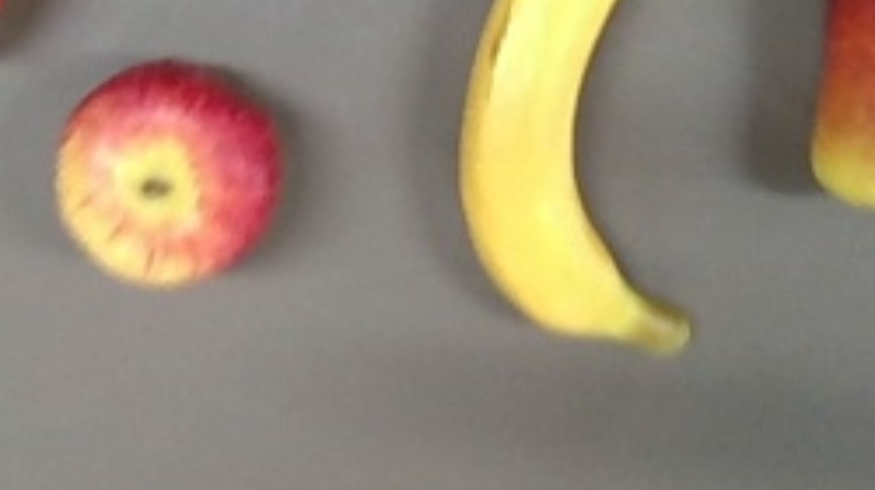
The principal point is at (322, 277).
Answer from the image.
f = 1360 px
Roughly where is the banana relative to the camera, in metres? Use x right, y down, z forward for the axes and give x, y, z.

(0.072, -0.010, 0.452)

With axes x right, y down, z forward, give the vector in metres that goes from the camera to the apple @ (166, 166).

(-0.049, -0.035, 0.424)

